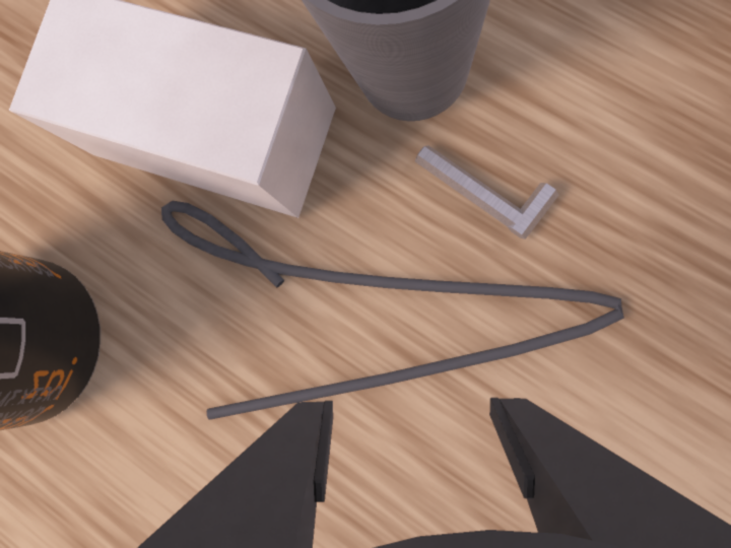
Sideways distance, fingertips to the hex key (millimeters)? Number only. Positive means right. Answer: 39
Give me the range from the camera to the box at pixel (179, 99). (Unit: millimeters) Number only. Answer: 226
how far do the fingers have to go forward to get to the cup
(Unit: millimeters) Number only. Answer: 58
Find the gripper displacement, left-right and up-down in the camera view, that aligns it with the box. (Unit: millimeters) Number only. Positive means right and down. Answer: (-78, -74)
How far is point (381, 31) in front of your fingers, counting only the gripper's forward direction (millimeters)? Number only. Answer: 46
